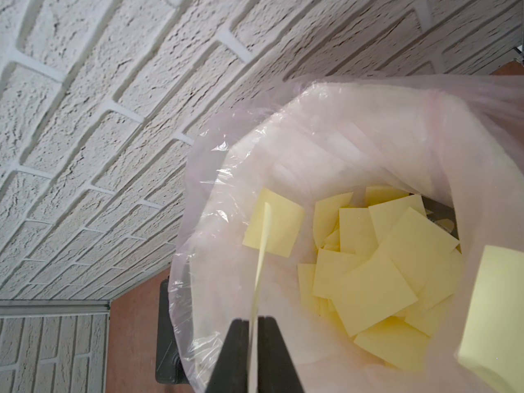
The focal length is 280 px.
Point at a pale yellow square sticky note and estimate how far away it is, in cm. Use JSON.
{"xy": [371, 292], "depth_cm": 27.5}
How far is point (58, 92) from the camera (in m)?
0.29
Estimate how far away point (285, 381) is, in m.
0.07
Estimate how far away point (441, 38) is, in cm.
34.0
